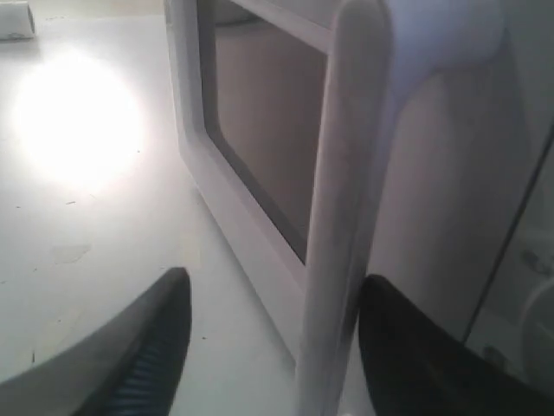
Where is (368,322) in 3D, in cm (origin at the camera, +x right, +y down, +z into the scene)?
(2.3, 3.3, 10.7)

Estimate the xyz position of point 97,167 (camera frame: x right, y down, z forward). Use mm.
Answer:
(-193, -25, 464)

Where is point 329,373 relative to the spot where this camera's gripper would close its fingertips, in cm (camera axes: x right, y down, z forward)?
(1.7, 2.5, 1.5)

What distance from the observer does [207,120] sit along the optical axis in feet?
1.193

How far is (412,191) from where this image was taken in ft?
0.385

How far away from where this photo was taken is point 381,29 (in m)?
0.080

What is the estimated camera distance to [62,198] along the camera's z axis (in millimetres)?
414

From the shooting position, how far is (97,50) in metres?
0.801

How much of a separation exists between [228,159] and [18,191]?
0.748 feet

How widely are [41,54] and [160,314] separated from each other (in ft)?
2.724

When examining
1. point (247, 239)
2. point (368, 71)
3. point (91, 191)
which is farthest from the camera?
point (91, 191)

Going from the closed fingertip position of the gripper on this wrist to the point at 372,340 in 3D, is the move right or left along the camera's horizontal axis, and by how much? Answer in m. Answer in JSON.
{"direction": "right", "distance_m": 0.024}

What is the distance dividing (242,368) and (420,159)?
0.210 metres

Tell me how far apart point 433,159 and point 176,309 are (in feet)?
0.239

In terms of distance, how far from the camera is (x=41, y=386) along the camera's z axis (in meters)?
0.063

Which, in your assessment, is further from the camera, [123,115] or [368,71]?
[123,115]

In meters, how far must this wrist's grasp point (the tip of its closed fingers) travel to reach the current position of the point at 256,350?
0.180

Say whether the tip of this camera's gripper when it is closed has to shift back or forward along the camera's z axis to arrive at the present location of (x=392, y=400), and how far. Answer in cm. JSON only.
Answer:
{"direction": "back", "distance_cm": 3.0}

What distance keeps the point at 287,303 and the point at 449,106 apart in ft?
0.573

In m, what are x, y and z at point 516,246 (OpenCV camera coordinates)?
(0.052, 0.012, 0.093)

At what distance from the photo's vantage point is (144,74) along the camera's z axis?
71.3cm

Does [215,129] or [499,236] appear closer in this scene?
[499,236]

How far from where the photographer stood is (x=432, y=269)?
11.9cm

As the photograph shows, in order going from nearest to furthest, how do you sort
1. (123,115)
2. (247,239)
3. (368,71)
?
1. (368,71)
2. (247,239)
3. (123,115)

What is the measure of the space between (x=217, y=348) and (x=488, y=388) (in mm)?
239

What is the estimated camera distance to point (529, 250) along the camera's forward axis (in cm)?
9.0

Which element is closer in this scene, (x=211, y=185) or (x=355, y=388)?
(x=355, y=388)
